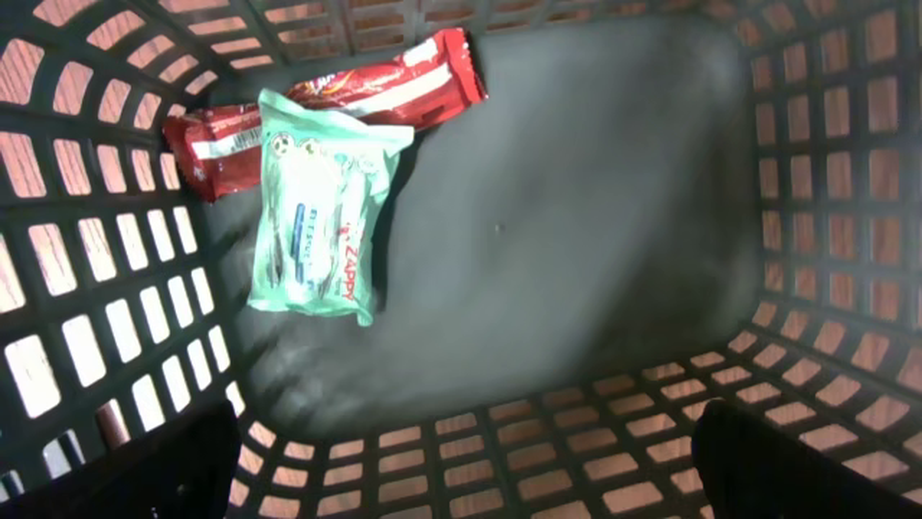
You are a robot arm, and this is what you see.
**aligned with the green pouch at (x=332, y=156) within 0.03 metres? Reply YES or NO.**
NO.

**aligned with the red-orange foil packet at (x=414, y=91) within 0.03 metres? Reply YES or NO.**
NO.

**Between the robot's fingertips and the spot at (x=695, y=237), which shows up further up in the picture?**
The spot at (x=695, y=237).

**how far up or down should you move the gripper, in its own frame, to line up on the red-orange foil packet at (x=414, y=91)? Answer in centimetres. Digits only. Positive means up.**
4.1

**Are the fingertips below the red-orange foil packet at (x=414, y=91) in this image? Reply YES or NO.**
YES.

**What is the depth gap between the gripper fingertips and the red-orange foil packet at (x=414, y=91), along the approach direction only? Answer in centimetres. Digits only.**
20.9

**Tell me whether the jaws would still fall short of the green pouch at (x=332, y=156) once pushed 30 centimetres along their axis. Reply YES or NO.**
NO.

